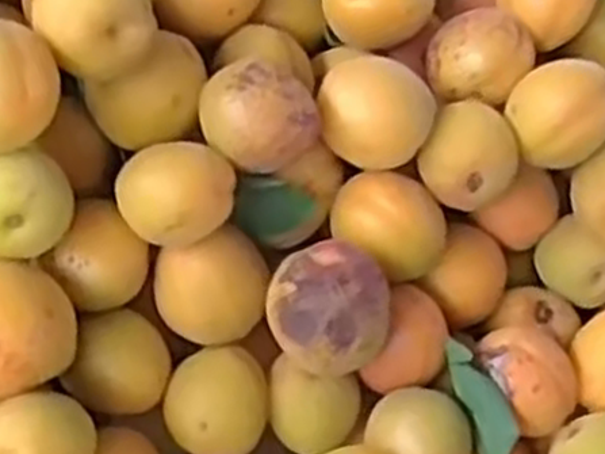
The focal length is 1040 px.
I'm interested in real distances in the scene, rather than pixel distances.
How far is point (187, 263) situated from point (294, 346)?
1.93 inches

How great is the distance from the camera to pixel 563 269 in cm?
43.2

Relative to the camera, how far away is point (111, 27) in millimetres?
342

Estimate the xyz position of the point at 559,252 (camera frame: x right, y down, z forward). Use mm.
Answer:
(108, 11, 433)

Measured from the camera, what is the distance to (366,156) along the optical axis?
382 mm

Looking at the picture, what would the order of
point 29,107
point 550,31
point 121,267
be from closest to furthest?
point 29,107, point 121,267, point 550,31

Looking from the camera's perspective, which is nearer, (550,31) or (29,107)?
(29,107)

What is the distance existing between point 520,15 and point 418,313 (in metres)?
0.133

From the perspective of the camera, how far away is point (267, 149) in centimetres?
35.9

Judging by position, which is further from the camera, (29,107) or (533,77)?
(533,77)

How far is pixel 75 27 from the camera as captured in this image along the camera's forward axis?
338mm

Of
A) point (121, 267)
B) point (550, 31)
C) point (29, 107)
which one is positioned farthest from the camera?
point (550, 31)

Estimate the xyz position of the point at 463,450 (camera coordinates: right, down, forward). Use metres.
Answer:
(0.060, 0.083, 0.382)

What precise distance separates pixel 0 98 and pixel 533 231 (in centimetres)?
22.3

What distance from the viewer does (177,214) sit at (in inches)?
13.92

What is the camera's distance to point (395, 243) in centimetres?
38.5

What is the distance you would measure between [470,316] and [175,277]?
0.394 feet

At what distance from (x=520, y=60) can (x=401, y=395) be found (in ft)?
0.461

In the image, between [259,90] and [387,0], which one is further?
[387,0]

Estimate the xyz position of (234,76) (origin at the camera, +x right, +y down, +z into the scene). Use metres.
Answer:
(-0.024, -0.052, 0.363)

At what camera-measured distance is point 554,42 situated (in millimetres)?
431

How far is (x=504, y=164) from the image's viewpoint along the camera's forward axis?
39.8 centimetres

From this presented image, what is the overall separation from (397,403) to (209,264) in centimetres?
8.7
